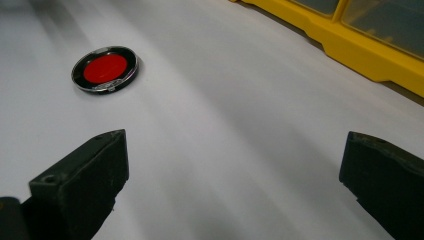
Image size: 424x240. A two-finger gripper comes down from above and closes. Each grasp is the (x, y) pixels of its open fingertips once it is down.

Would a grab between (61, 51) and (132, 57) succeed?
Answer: No

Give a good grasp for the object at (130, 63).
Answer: [[64, 91], [147, 54]]

